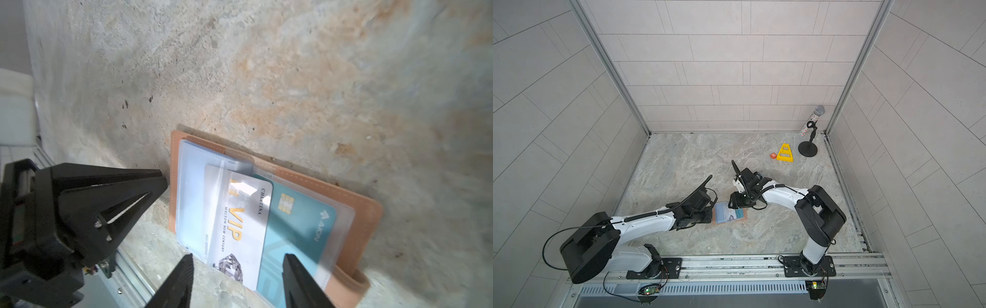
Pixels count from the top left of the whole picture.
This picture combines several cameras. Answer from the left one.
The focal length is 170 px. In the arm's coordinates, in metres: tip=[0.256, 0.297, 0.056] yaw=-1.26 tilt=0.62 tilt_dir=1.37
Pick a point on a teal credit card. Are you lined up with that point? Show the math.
Teal credit card: pixel (298, 221)
Where the gripper would land if it went straight down: (265, 231)
Offset right in the image ≈ 0.022 m
Offset up in the image ≈ 0.013 m
Image right, in the arm's axes = (cos(yaw), sin(yaw)) = (cos(-1.26), sin(-1.26)) = (0.306, -0.952)
Image up, in the arm's axes = (-sin(yaw), cos(yaw)) = (0.952, 0.306)
Move = offset right * image right + offset up * image up = 0.022 * (0.306, -0.952) + 0.013 * (0.952, 0.306) = (0.019, -0.017) m
Target = tip + move = (0.256, 0.297) + (0.019, -0.017) = (0.275, 0.280) m
Length of the move = sqrt(0.019^2 + (-0.017)^2) = 0.025 m
Lined up (within 0.02 m)? 0.025 >= 0.02, so no
